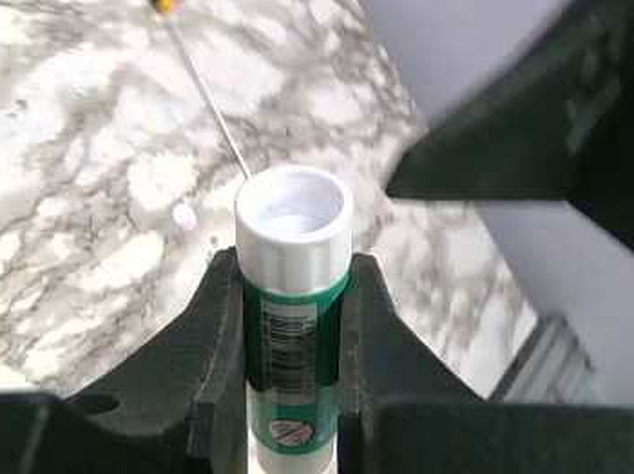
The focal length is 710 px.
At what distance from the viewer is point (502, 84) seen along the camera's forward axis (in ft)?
0.535

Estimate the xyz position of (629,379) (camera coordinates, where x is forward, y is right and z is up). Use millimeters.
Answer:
(860, 378, -171)

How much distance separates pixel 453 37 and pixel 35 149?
51.0 cm

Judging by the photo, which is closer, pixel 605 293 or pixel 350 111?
pixel 350 111

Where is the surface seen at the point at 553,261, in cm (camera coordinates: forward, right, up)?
(85.7, 28.6, -2.9)

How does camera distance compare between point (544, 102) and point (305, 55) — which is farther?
point (305, 55)

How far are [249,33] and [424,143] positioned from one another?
536 millimetres

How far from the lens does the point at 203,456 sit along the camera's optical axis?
6.6 centimetres

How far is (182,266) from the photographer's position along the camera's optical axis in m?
0.519

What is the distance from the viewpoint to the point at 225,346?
0.097 m

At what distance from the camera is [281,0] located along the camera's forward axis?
0.713m

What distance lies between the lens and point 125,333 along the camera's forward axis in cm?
47.1

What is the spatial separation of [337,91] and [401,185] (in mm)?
582

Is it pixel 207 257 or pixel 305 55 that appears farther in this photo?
pixel 305 55

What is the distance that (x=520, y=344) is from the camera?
80.3 cm

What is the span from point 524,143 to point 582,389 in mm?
759

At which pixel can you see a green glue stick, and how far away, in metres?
(292, 317), 0.121 metres

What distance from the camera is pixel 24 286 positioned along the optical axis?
43.5 centimetres
